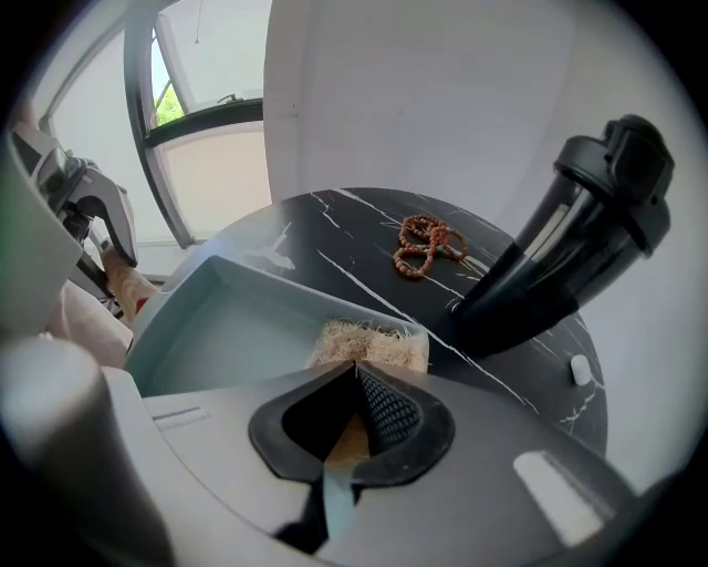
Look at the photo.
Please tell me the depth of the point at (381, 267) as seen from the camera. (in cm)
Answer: 19.7
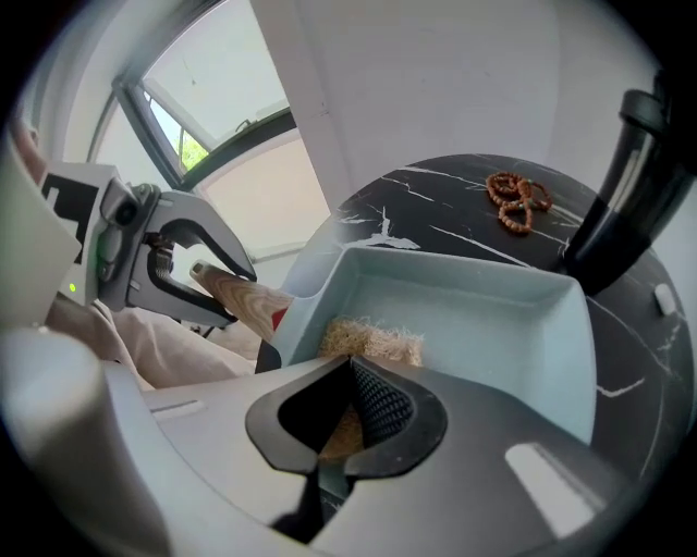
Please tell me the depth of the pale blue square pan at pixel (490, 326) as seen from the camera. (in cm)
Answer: 10.0
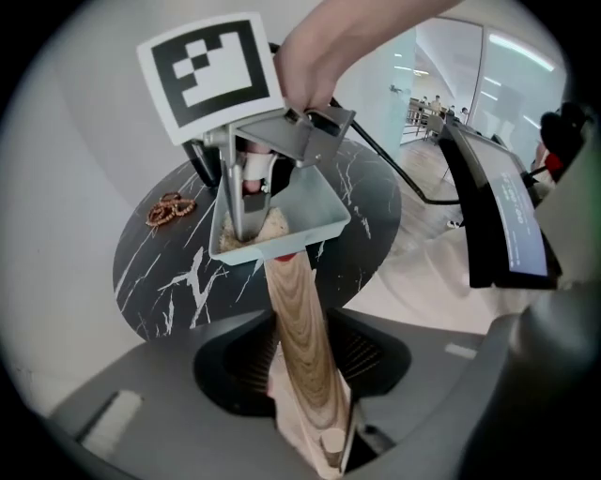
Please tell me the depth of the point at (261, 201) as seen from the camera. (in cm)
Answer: 12.2
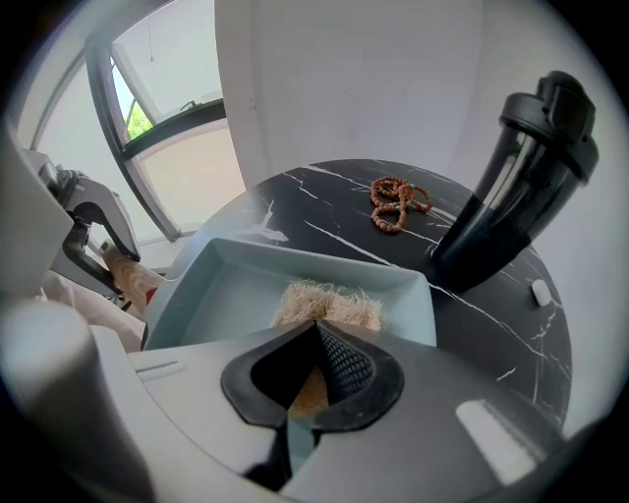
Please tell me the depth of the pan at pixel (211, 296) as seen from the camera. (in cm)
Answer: 12.6
